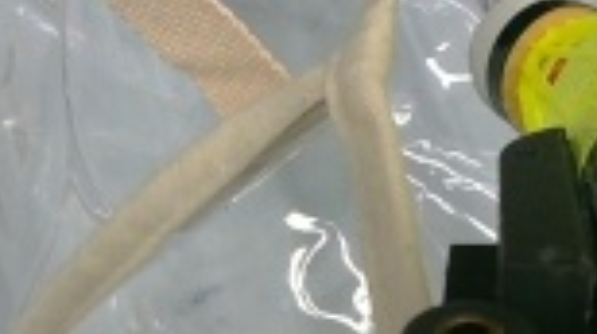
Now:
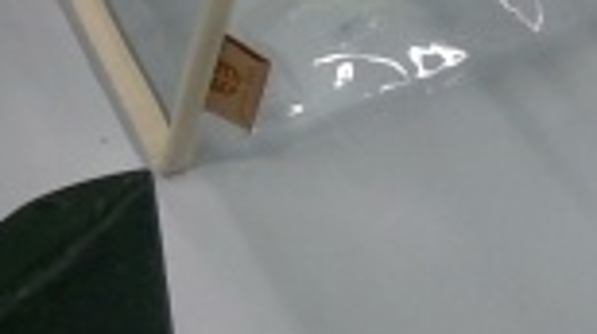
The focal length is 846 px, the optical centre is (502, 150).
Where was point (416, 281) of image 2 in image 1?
out of view
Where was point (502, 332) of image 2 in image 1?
out of view
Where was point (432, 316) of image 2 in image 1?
out of view
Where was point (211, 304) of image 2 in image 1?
out of view
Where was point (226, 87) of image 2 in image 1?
out of view
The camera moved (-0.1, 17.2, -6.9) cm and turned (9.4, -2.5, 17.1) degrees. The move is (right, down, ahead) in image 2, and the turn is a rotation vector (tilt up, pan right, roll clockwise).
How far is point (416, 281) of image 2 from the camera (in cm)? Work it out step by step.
In image 1: out of view, so can't triangulate
Depth ≈ 28.7 cm
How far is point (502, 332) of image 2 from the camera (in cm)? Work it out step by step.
In image 1: out of view, so can't triangulate
Depth ≈ 28.1 cm
